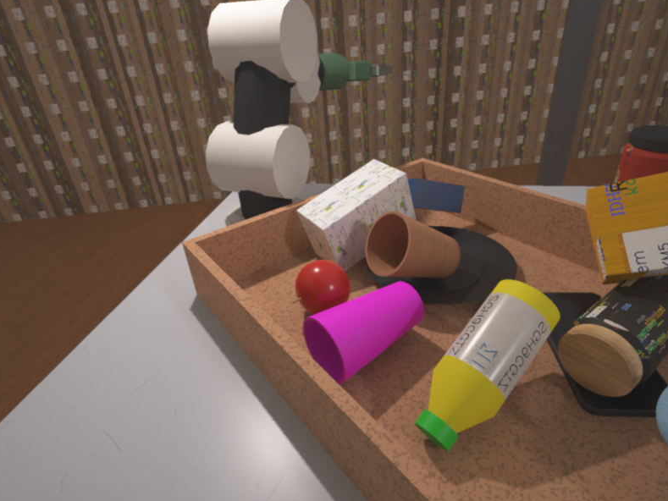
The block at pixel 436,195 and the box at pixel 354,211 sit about 13.3 cm from each other.
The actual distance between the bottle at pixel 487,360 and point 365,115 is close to 251.2 cm.
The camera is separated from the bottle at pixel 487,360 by 31.6 cm.
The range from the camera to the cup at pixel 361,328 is 37.0 cm.
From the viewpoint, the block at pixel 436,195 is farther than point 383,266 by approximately 8.7 cm.
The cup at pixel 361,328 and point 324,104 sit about 241.6 cm from each other.
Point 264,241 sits 55.1 cm from the camera.
